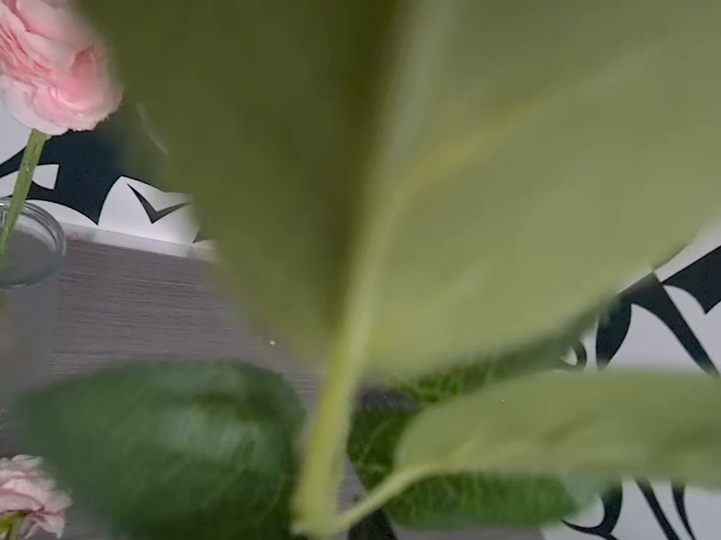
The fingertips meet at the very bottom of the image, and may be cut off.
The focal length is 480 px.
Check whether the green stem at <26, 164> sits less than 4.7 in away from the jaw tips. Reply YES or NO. NO
